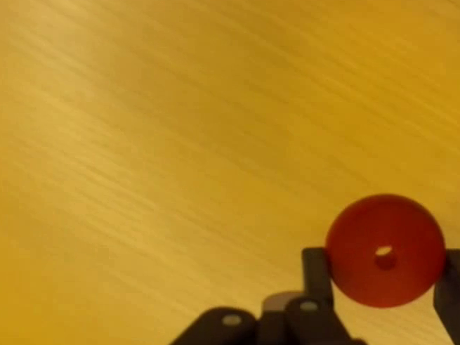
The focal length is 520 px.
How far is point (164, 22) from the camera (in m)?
0.238
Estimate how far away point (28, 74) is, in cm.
25.7
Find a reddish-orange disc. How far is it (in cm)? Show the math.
Pixel: (383, 239)
Edges: (330, 261), (443, 239)
Size in pixels = √((443 - 330)² + (261 - 239)²) = 115 px
Real size ≈ 3.4 cm
Distance = focal length × real size / size in pixels = 520 × 3.4 / 115 = 15.4 cm
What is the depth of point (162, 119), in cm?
25.8
